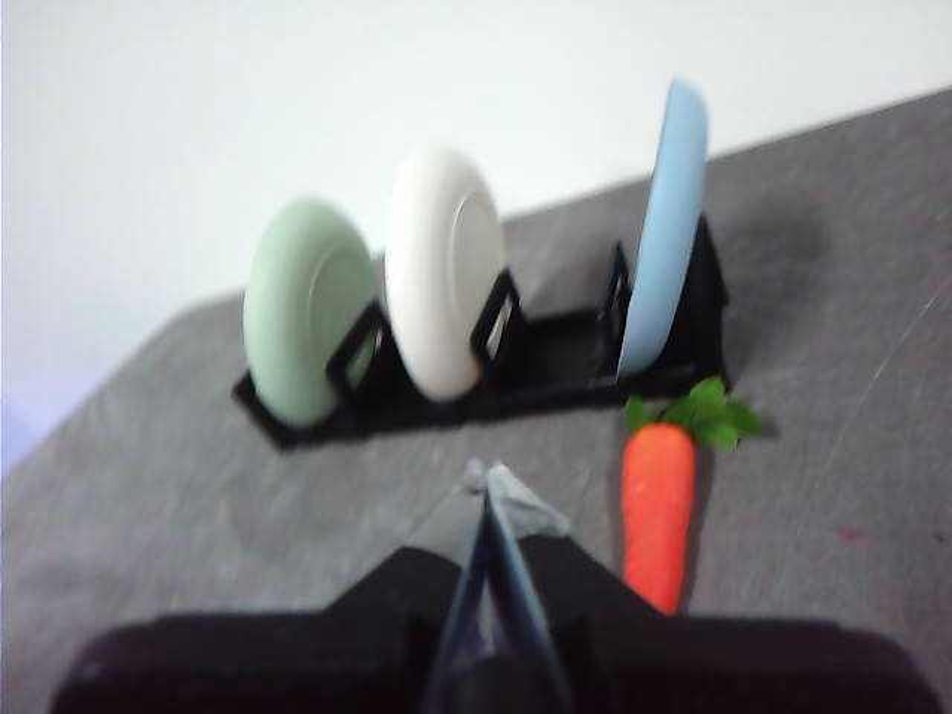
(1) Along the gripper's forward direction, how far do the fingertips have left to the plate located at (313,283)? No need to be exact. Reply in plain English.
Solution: 387 millimeters ahead.
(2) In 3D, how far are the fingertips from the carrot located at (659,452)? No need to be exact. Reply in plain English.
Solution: The gap is 265 millimeters.
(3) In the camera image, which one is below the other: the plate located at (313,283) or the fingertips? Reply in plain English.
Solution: The fingertips appear below the plate located at (313,283) in the camera image.
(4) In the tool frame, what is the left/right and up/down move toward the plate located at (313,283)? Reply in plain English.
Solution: In the gripper's frame, pointing the fingers straight at the plate located at (313,283) calls for a shift of 134 millimeters to the left and 63 millimeters down.
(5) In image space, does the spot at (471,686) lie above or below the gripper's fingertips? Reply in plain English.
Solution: In the frame, the spot at (471,686) is below the gripper's fingertips.
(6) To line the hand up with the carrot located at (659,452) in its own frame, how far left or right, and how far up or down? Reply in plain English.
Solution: The gripper should go 98 millimeters to the right and 116 millimeters down.
